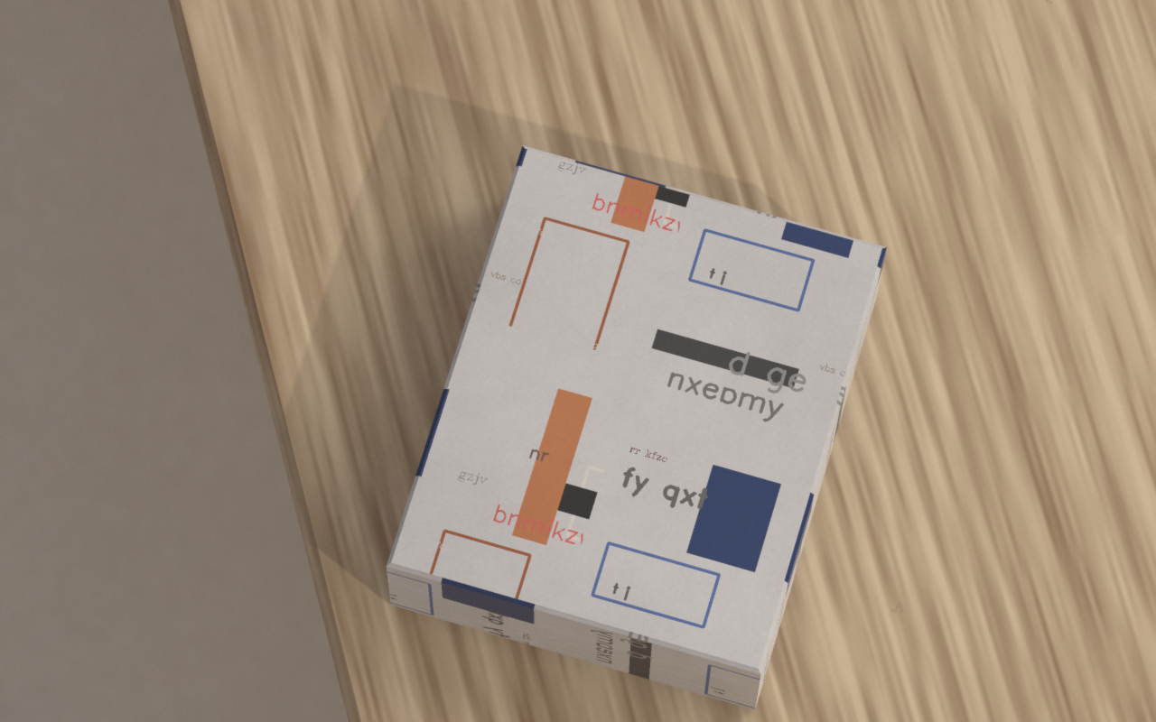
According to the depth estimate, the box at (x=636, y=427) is 91.2 centimeters from the camera.
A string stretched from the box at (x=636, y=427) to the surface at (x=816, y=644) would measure 5.9 centimeters.
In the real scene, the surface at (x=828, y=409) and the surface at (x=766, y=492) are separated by 2.1 centimeters, point to point.
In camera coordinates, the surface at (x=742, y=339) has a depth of 91.8 centimeters.
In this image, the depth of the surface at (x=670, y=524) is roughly 90.6 centimeters.
